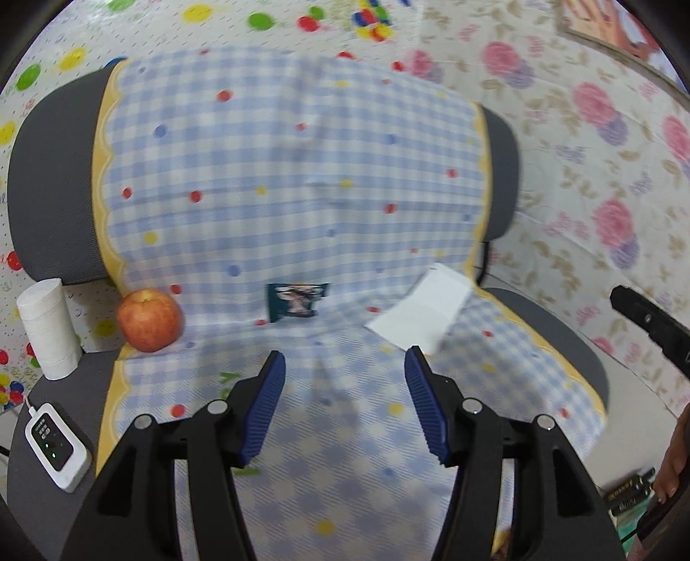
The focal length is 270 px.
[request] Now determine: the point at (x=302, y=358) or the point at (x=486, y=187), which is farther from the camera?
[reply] the point at (x=486, y=187)
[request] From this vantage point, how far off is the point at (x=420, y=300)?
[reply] approximately 0.401 m
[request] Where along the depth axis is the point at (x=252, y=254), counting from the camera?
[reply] approximately 0.293 m
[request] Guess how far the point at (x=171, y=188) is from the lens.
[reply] approximately 0.218 m
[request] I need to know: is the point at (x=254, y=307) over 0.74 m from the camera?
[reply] no
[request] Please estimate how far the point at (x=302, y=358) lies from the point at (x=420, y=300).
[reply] approximately 0.216 m
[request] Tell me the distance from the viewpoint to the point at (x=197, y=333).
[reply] approximately 0.293 m
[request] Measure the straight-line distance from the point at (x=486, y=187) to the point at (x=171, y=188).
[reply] approximately 0.471 m
